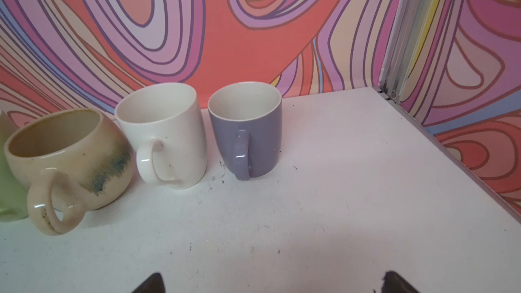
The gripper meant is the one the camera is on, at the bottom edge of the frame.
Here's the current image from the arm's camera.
**Question:** TCP to the white mug seen at (165, 135), side/vertical/depth components? Answer in mm. A rough figure will do.
**Answer:** 98 millimeters left, 4 millimeters up and 143 millimeters forward to get there.

**Question:** How far in front of the end effector tip, along its axis, is the beige mug seen at (67, 156)? Answer in mm. A rough figure will do.
**Answer:** I'd say 127 millimeters.

**Question:** Is the tool tip left of the beige mug seen at (67, 156)?
**Answer:** no

**Question:** In the wrist view, how should the gripper be shifted to sit in line with the lavender mug seen at (246, 132)? Answer in mm. A rough figure will do.
**Answer:** Shift it 22 millimeters left and 0 millimeters up.

